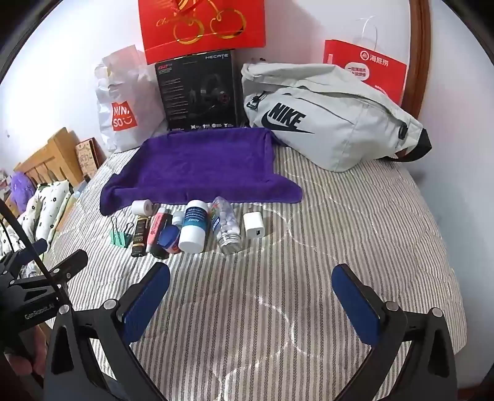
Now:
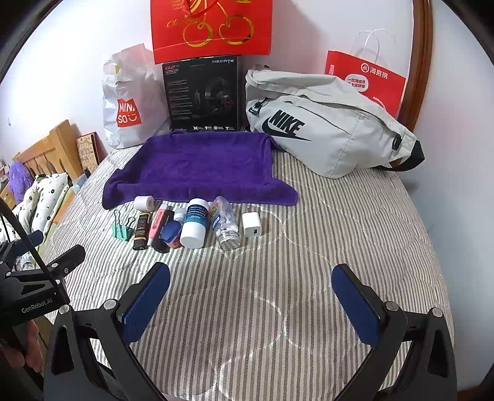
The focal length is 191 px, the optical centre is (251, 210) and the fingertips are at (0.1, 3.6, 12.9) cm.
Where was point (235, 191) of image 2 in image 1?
[235, 190]
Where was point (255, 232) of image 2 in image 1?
[258, 233]
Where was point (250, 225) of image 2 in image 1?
[252, 226]
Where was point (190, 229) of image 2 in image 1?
[189, 233]
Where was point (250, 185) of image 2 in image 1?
[251, 183]
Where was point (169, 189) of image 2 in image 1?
[166, 192]
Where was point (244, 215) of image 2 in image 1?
[246, 215]
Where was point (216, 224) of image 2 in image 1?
[216, 227]
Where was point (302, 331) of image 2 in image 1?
[311, 338]
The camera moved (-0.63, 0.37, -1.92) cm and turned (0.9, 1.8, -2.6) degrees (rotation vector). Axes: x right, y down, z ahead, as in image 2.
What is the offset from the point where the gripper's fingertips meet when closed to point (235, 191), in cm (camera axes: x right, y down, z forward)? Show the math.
In image 1: (235, 190)
Lens distortion: small
Without the rotation = (235, 190) rotated by (-0.9, -1.8, 2.6) degrees = (230, 192)
Shift in x = 230 - 235 = -5 px, too small to triangulate
Estimated depth ≈ 31.8 cm
Right of the camera = (x - centre x) · depth / focal length = (235 - 251) · 31.8 / 191 = -2.7 cm
Down from the camera = (y - centre y) · depth / focal length = (191 - 210) · 31.8 / 191 = -3.2 cm
Offset = (right, down, depth) - fingertips = (-2.7, -3.2, 31.8) - (0.1, 3.6, 12.9) = (-2.8, -6.8, 18.9) cm
Between the fingers? no
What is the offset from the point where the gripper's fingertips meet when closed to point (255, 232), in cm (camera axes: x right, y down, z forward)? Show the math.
In image 1: (258, 233)
Lens distortion: small
Without the rotation = (258, 233) rotated by (-0.9, -1.8, 2.6) degrees = (251, 236)
Shift in x = 251 - 255 = -4 px, too small to triangulate
Estimated depth ≈ 28.6 cm
Right of the camera = (x - centre x) · depth / focal length = (255 - 251) · 28.6 / 191 = 0.6 cm
Down from the camera = (y - centre y) · depth / focal length = (232 - 210) · 28.6 / 191 = 3.3 cm
Offset = (right, down, depth) - fingertips = (0.6, 3.3, 28.6) - (0.1, 3.6, 12.9) = (0.5, -0.3, 15.7) cm
Between the fingers? no
